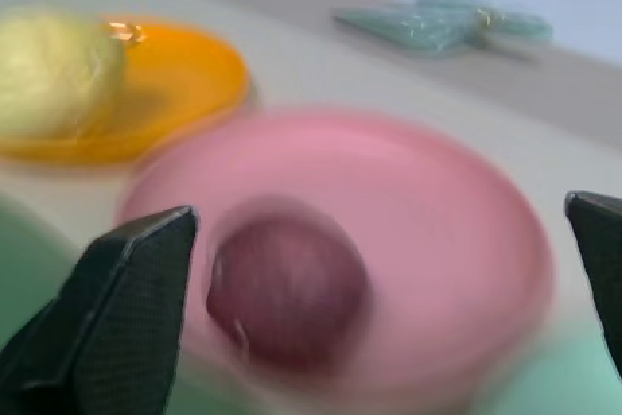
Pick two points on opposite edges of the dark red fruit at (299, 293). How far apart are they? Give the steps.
True span ≈ 5.8 cm
Edge pixels: (213, 275), (363, 308)
Apparent span = √((363 - 213)² + (308 - 275)²) = 154 px
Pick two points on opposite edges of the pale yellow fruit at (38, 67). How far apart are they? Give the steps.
True span ≈ 7.0 cm
Edge pixels: (38, 8), (38, 138)
Apparent span = 138 - 8 = 130 px
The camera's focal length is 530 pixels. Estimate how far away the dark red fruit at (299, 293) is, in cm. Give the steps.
Depth = focal length · true span / apparent span = 530 · 5.8 / 154 = 20.0 cm
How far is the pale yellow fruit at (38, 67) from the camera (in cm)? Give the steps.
Depth = focal length · true span / apparent span = 530 · 7.0 / 130 = 28.5 cm
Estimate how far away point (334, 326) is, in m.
0.190
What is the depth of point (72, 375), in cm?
5.7
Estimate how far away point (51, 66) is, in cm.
26.9
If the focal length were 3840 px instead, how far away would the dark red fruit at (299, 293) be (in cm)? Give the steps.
Depth = focal length · true span / apparent span = 3840 · 5.8 / 154 = 144.6 cm
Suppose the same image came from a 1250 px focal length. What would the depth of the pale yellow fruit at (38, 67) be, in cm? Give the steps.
Depth = focal length · true span / apparent span = 1250 · 7.0 / 130 = 67.3 cm
